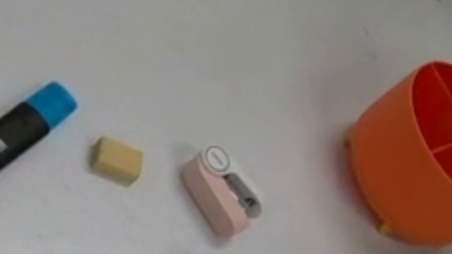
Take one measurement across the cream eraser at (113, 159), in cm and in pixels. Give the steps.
Physical span ≈ 3.5 cm
Edges: (93, 151), (140, 171)
Apparent span = √((140 - 93)² + (171 - 151)²) = 51 px
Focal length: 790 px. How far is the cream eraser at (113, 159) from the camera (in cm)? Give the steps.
Distance = focal length × physical span / apparent span = 790 × 3.5 / 51 = 54.2 cm
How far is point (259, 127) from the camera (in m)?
0.654
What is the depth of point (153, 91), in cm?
60.3
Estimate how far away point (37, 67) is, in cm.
54.8
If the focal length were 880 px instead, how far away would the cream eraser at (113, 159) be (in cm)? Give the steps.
Distance = focal length × physical span / apparent span = 880 × 3.5 / 51 = 60.4 cm
